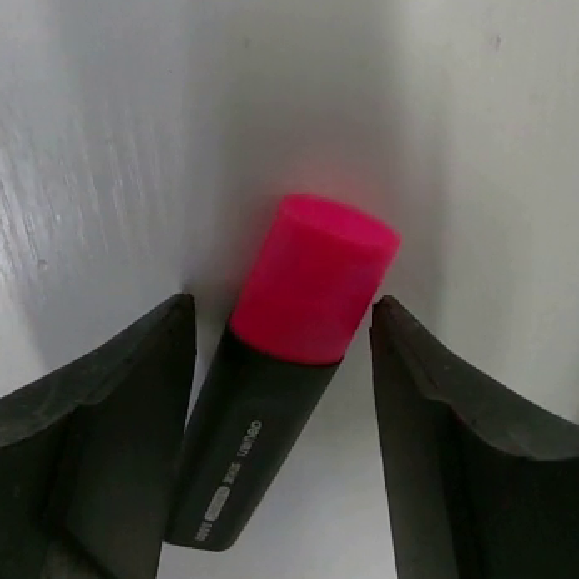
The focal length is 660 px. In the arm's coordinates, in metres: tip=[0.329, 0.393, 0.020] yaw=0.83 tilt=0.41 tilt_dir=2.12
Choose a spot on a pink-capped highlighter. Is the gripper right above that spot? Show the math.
Pink-capped highlighter: at (327, 254)
Going straight down, the gripper lands at: (280, 307)
Offset right in the image ≈ 0.009 m
Offset up in the image ≈ 0.020 m
Image right, in the arm's axes = (cos(yaw), sin(yaw)) = (cos(0.83), sin(0.83)) = (0.675, 0.738)
Image up, in the arm's axes = (-sin(yaw), cos(yaw)) = (-0.738, 0.675)
Move = offset right × image right + offset up × image up = 0.009 × (0.675, 0.738) + 0.020 × (-0.738, 0.675) = (-0.009, 0.020) m
Target = tip + move = (0.329, 0.393) + (-0.009, 0.020) = (0.320, 0.413) m
Distance to move = √((-0.009)² + 0.020²) = 0.022 m
Lined up (within 0.02 m)? 0.022 ≥ 0.02, so no
